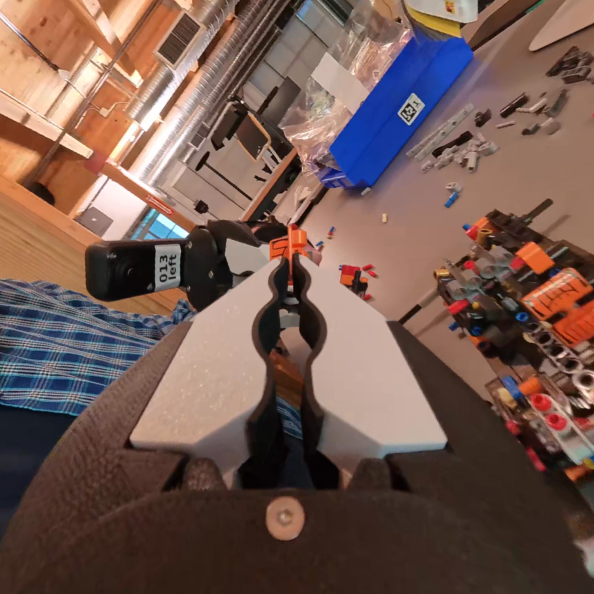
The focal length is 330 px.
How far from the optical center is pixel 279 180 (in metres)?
2.066

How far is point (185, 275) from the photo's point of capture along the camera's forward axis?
0.301m

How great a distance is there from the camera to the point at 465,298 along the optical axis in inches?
6.59

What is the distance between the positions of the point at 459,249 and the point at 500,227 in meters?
0.065

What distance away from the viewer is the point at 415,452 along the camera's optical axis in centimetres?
6.4

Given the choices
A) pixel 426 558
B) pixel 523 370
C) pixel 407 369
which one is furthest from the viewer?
pixel 523 370

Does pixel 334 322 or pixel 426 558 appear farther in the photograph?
pixel 334 322

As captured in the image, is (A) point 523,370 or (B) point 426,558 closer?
(B) point 426,558

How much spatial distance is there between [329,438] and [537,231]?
225 millimetres

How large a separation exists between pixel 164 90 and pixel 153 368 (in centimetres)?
539.0

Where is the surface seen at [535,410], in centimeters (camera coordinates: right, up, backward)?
(8.8, -4.2, -12.5)

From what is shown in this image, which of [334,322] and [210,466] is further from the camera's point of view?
[334,322]

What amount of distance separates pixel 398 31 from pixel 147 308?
71.2cm

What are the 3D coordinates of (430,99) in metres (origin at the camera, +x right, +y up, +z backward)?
(0.222, 0.333, -0.551)

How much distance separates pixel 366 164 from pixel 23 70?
14.856ft

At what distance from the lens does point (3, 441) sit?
221 mm

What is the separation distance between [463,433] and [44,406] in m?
0.294

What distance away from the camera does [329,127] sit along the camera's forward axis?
58.0 cm

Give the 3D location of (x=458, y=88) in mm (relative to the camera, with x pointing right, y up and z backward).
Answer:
(250, 325, -513)

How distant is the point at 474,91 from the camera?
0.455 metres

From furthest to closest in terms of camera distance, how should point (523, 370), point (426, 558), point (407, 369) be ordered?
point (523, 370), point (407, 369), point (426, 558)

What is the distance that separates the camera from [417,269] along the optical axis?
31.0cm

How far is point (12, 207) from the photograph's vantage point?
66.3cm
